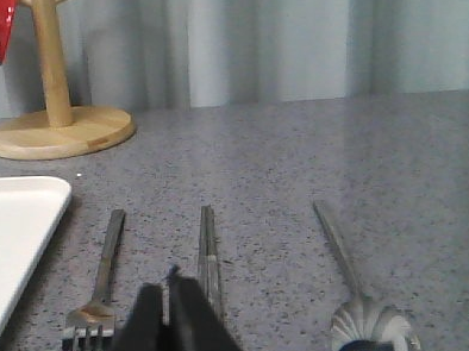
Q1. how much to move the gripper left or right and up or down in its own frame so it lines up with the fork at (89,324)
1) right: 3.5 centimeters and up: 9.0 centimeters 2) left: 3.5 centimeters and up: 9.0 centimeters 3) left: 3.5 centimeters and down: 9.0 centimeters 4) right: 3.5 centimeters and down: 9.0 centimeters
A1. 3

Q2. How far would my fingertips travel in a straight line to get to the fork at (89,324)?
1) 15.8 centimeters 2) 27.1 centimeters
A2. 1

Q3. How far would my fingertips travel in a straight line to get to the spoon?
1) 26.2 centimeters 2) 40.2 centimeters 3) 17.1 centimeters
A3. 3

